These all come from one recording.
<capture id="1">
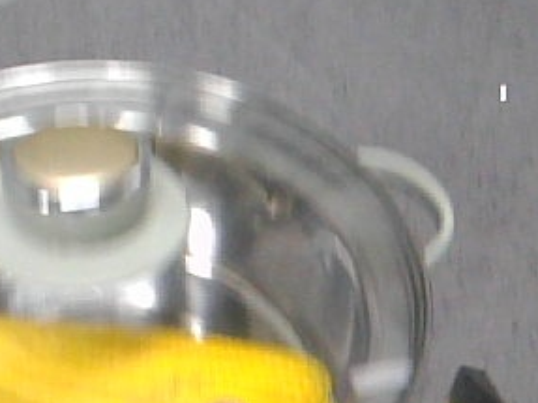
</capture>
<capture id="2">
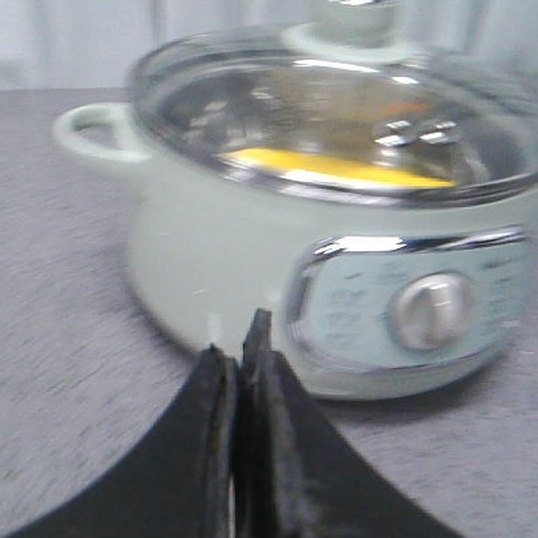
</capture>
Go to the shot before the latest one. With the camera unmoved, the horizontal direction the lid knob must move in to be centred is right.
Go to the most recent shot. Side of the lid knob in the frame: right.
